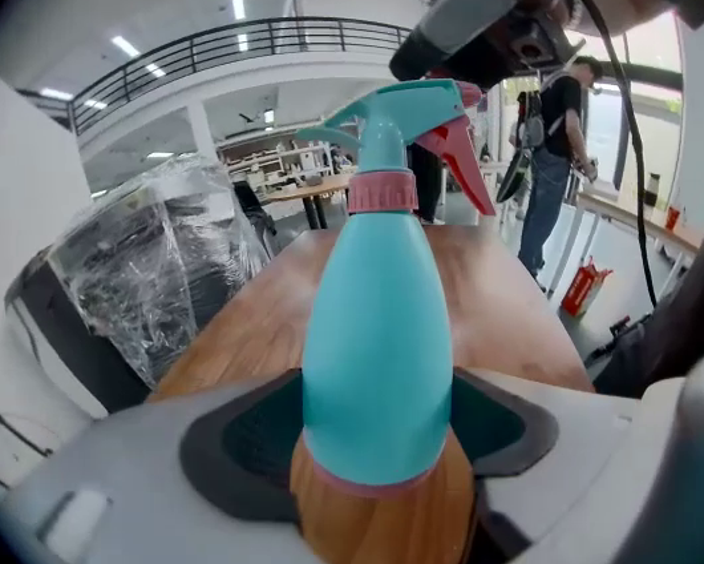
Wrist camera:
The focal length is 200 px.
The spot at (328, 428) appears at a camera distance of 0.07 m.
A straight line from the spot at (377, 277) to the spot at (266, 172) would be 4.11 m long.
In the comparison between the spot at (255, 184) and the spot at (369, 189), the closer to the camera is the spot at (369, 189).
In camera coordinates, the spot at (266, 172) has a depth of 3.29 m.
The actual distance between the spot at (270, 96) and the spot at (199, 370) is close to 4.33 m.
